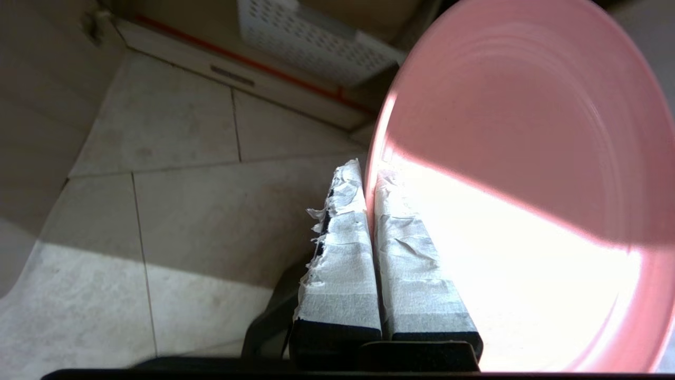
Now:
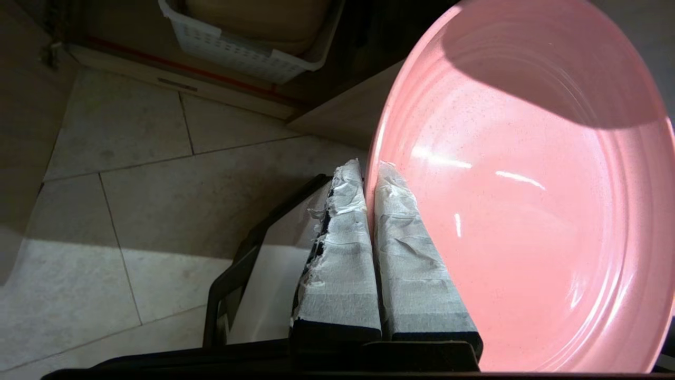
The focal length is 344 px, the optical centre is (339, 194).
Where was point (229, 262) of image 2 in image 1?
[268, 292]
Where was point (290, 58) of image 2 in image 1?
[376, 43]
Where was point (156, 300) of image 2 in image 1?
[178, 330]
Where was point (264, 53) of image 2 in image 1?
[346, 36]
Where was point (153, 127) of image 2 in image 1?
[198, 127]
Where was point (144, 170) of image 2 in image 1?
[183, 175]
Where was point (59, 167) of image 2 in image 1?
[90, 162]
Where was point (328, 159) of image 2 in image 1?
hidden
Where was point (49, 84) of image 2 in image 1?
[89, 61]
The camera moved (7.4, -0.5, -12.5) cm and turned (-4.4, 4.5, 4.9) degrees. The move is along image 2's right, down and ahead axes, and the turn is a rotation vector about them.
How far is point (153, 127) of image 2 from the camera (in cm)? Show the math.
In image 1: (198, 127)
Lens distortion: small
Corrected for the turn = (198, 127) rotated by (4.4, -4.5, -4.9) degrees = (156, 110)
Disparity in y = 110 - 127 = -17 px
Pixels from centre = 110 - 194 = -84 px
Depth = (focal length * move down - pixels from centre * move ahead) / disparity = (344 * (-0.5) - (-84) * (-12.5)) / (-17) = (-172 - 1050) / (-17) = -1222 / (-17) = 71.9 cm
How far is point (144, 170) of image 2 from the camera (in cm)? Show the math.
In image 1: (183, 175)
Lens distortion: small
Corrected for the turn = (183, 175) rotated by (4.4, -4.5, -4.9) degrees = (146, 162)
Disparity in y = 162 - 170 = -8 px, too small to triangulate
Depth by eye ~ 70.4 cm
